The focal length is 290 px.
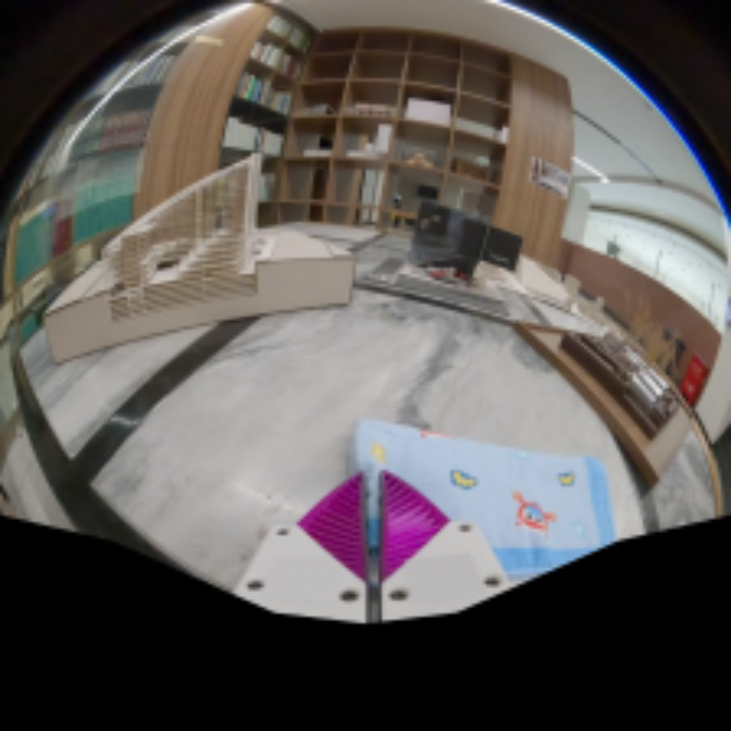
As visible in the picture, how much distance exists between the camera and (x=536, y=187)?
1928 millimetres

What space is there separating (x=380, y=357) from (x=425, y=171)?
2.753 metres

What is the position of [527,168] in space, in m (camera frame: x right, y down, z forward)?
(1.517, -1.853, 1.855)

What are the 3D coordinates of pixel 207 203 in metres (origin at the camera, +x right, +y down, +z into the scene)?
(-0.246, -0.249, 0.338)

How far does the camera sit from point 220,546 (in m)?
0.137

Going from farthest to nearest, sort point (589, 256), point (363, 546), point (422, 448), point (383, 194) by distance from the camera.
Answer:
point (589, 256)
point (383, 194)
point (422, 448)
point (363, 546)

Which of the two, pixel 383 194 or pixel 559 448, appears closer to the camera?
pixel 559 448

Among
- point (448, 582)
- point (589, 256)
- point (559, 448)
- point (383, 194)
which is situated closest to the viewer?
point (448, 582)

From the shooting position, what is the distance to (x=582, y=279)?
193.77 inches

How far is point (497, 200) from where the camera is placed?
2126 millimetres

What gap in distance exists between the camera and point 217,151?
4.497ft

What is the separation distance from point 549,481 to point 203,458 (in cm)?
29.5

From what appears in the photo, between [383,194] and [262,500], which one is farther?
[383,194]

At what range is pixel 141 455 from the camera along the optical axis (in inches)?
6.86

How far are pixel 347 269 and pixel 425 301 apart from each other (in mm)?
200

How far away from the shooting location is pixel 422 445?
22.6 centimetres

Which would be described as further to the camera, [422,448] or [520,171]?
[520,171]

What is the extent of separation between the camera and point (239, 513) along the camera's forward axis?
16.2 cm

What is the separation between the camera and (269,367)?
0.312m

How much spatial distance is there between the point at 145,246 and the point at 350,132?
3.263 meters

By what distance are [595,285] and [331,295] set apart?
6662 millimetres

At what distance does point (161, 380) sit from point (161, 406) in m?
0.047

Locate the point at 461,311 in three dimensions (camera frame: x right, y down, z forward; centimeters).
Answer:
(20.0, -11.1, 56.8)
